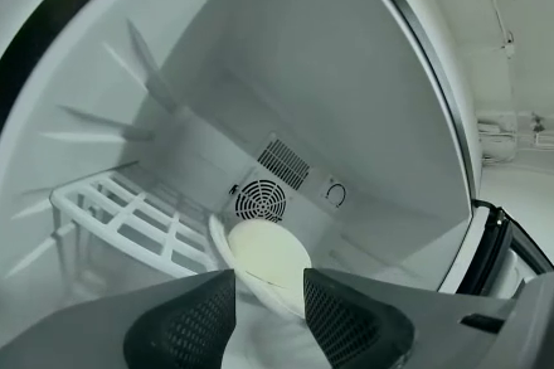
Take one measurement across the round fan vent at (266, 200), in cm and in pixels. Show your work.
True size ≈ 7.9 cm
Edges: (236, 198), (286, 202)
Size in the image = √((286 − 236)² + (202 − 198)²) = 50 px
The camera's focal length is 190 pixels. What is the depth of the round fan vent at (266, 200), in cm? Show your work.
Depth = focal length × true size / size in the image = 190 × 7.9 / 50 = 30.0 cm
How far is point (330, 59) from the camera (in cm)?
13.7
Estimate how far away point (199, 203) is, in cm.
25.1
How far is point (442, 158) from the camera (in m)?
0.148
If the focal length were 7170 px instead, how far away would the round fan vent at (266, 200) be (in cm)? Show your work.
Depth = focal length × true size / size in the image = 7170 × 7.9 / 50 = 1132.9 cm
